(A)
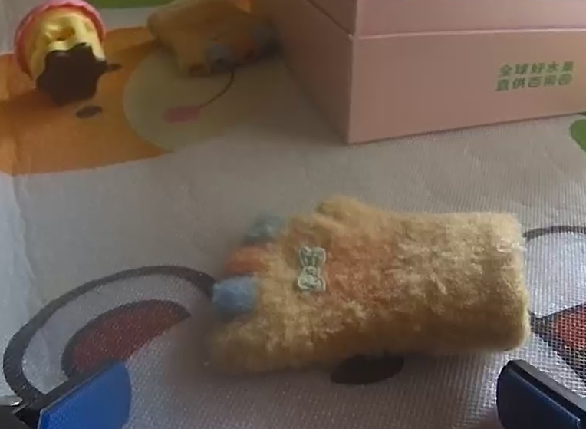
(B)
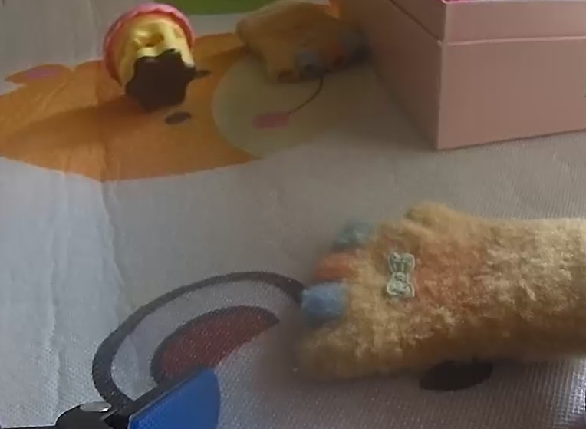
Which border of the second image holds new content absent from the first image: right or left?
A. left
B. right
A.
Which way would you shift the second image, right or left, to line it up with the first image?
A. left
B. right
A.
